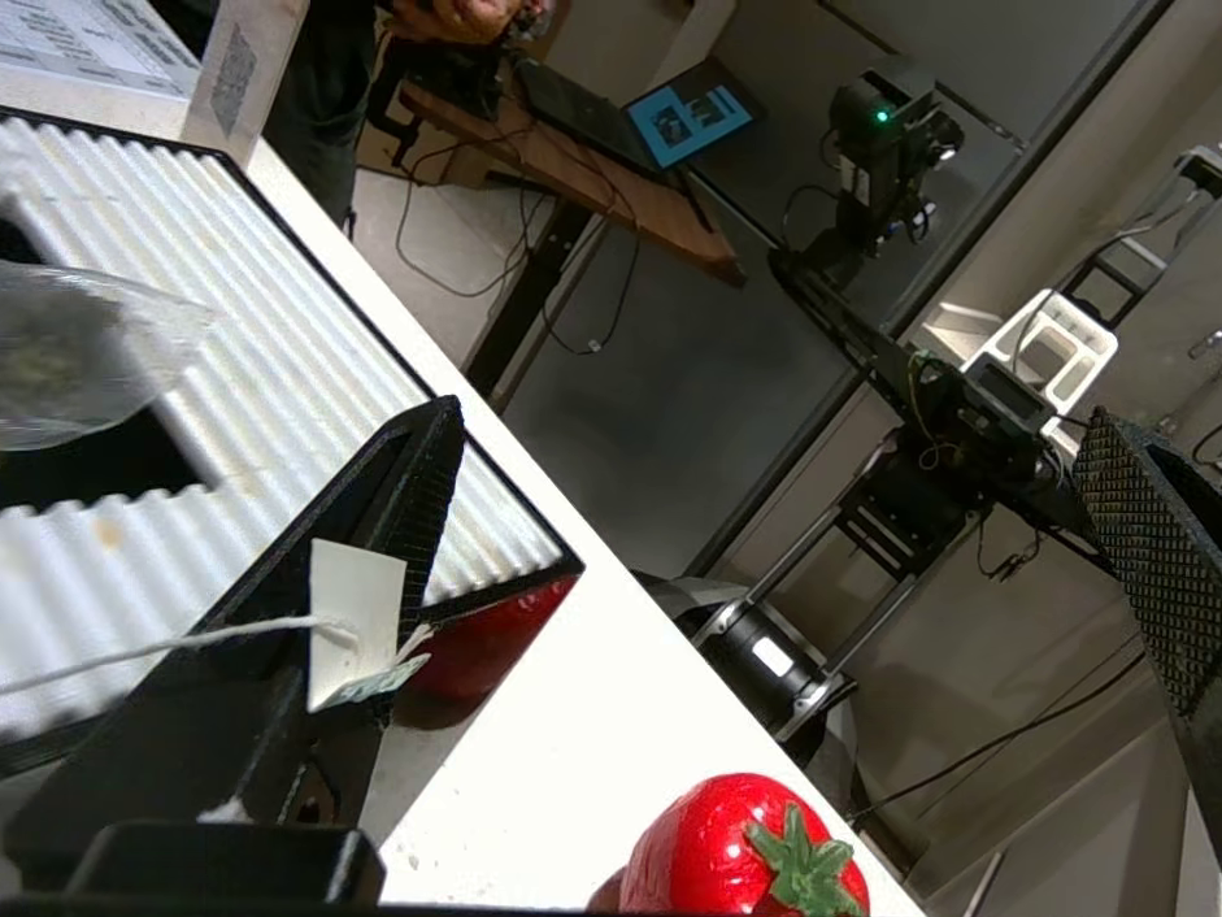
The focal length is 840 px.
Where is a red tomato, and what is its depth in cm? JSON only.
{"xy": [736, 855], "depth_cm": 23.4}
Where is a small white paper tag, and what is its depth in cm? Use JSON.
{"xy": [356, 579], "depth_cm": 8.4}
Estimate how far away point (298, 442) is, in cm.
12.7
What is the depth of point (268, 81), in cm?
36.6
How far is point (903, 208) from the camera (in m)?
1.146
